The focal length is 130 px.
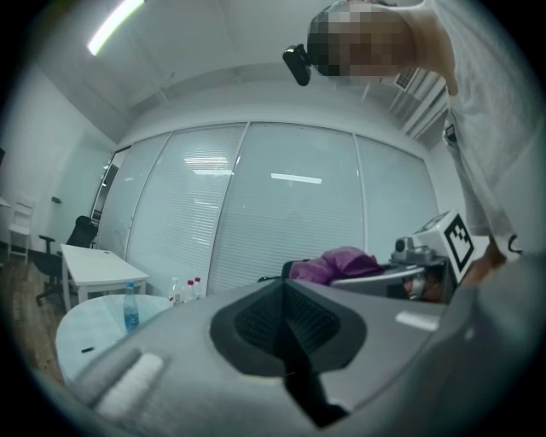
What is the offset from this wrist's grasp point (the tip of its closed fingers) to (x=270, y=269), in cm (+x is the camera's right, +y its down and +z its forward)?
(-5.0, 30.5, 73.8)

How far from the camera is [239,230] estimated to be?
3.019 ft

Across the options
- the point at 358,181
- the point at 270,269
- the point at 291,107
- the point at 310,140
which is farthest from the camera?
the point at 291,107

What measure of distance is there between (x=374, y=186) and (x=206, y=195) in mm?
1468

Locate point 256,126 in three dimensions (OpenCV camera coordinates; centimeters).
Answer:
(-20.7, -95.2, 118.2)

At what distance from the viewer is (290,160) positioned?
1.05m

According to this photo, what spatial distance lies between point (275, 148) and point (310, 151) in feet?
1.04

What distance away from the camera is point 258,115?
3.938ft

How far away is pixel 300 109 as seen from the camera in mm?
1210

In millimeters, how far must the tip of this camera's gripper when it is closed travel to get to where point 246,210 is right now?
885

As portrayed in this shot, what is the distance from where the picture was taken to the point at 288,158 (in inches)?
41.62

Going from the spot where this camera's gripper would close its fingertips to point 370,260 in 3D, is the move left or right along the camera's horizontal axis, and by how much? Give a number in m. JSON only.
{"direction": "right", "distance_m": 0.098}

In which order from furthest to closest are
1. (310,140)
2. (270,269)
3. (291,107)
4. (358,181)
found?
(291,107) → (310,140) → (358,181) → (270,269)

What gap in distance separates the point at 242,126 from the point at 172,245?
134.1 centimetres

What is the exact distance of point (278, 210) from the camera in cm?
94.7

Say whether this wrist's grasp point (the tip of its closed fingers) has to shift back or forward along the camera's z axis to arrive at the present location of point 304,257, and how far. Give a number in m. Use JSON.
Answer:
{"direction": "forward", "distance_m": 0.749}

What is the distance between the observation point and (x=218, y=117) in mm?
1230

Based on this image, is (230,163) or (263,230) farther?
(230,163)

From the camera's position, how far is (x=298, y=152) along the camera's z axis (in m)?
1.07

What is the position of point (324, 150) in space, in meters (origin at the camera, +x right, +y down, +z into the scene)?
(0.447, -0.615, 1.070)

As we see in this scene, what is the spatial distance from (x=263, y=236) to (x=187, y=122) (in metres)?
1.78

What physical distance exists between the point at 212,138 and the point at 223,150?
260mm

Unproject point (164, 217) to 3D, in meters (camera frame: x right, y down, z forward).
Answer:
(-1.033, 0.000, 0.971)

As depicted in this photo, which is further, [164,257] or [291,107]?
[291,107]

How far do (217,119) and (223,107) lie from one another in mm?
258

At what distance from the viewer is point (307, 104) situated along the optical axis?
4.054ft

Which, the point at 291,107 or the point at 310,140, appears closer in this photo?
the point at 310,140
